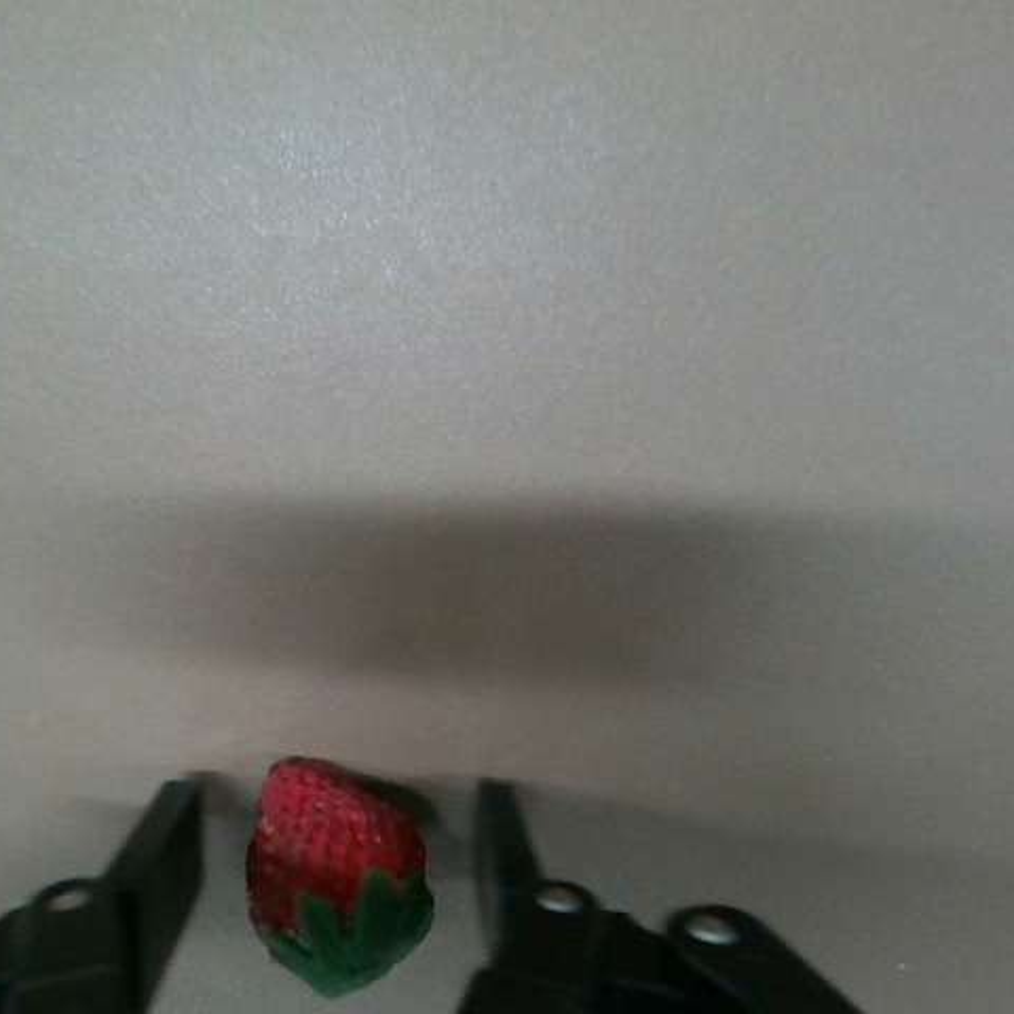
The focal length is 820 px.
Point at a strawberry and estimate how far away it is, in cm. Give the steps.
Location: (341, 898)
Opposite edges: (256, 830), (418, 942)
Size in the image = sqrt((418 - 256)^2 + (942 - 830)^2) = 197 px
Real size ≈ 3.3 cm
Depth = focal length * real size / size in the image = 820 * 3.3 / 197 = 13.7 cm
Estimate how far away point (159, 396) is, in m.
0.15
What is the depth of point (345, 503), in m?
0.15
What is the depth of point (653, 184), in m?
0.13
